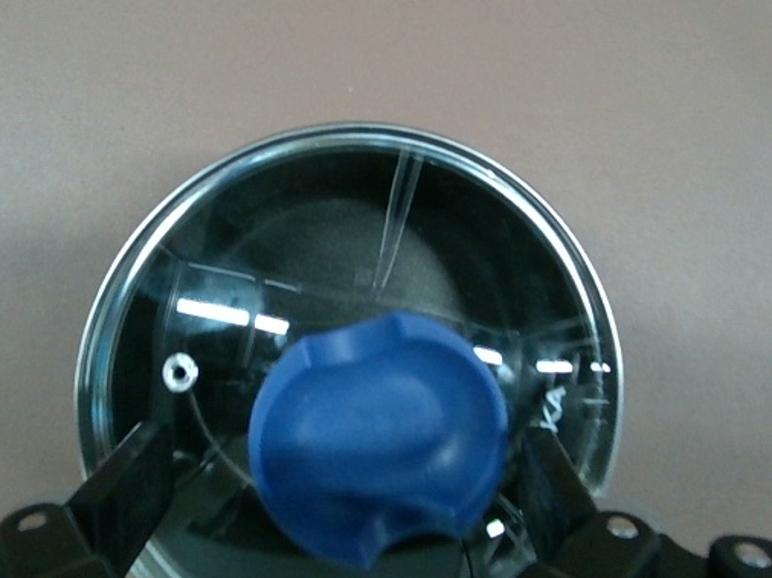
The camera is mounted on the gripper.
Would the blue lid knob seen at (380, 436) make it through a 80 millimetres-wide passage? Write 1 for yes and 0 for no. 1
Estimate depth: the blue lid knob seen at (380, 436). about 5.4 inches
